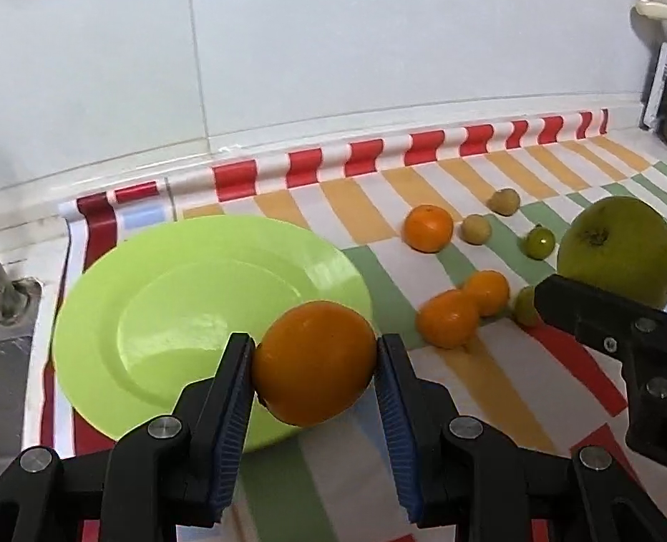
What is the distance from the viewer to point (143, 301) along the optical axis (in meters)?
0.305

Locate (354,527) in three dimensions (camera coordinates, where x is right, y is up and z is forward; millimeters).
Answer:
(12, -131, 198)

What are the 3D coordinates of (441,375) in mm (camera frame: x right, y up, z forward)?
(69, -67, 271)

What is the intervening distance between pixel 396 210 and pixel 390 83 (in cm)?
14.0

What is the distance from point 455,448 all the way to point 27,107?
0.412 m

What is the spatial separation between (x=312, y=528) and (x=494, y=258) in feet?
0.845

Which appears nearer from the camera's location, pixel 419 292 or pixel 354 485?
pixel 354 485

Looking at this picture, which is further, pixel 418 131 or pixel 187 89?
pixel 418 131

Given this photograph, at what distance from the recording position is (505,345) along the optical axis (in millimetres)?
287

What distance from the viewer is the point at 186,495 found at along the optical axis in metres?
0.065

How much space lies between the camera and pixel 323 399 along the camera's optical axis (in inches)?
4.08

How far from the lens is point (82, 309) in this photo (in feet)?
0.910

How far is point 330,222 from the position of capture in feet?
1.293

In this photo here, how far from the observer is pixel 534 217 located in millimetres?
402

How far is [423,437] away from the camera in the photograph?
0.250ft

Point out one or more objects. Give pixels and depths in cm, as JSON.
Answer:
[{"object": "lime-green plastic plate", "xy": [148, 313], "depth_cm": 29.6}, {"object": "round orange fruit", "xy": [316, 364], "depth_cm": 10.3}]

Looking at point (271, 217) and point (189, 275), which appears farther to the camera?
point (271, 217)

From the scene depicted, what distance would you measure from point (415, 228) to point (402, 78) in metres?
0.184
